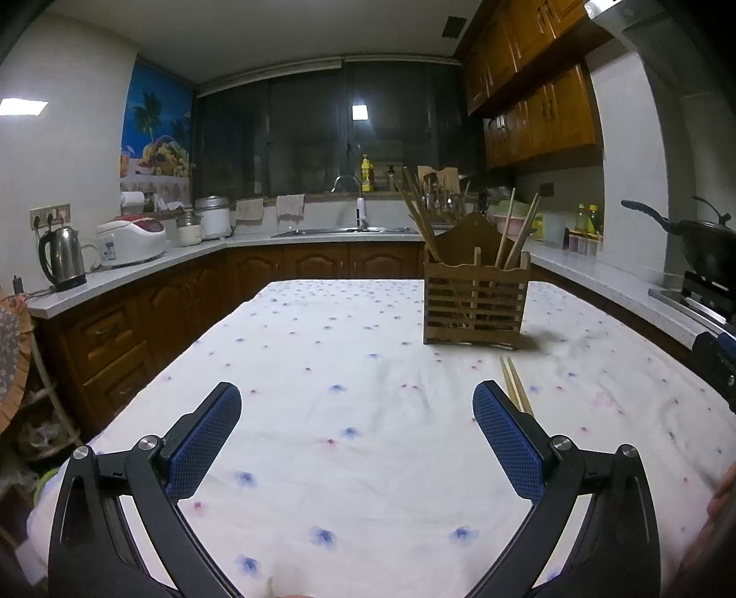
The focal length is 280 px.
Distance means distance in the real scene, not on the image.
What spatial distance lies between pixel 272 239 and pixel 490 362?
4.404 ft

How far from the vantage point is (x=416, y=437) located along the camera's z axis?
0.728ft

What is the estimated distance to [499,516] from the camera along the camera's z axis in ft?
0.43

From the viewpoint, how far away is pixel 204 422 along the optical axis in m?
0.08

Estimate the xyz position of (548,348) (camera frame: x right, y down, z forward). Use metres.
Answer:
(0.285, 0.069, 0.345)

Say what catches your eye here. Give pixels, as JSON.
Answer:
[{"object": "kettle", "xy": [62, 258]}]

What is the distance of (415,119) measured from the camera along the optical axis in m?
1.82

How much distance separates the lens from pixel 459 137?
1.81 metres

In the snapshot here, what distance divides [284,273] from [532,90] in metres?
1.70

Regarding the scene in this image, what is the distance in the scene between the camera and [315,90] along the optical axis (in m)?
1.80

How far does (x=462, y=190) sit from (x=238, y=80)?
206.6 centimetres

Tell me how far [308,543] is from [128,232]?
123.9 centimetres

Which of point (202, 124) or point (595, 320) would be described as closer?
point (595, 320)

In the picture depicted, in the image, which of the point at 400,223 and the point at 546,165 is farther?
the point at 400,223

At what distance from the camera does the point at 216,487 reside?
0.532ft

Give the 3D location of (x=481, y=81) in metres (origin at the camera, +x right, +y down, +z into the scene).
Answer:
(0.828, -1.442, 1.295)

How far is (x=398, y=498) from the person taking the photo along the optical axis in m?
0.16

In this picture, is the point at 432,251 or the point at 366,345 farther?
the point at 366,345
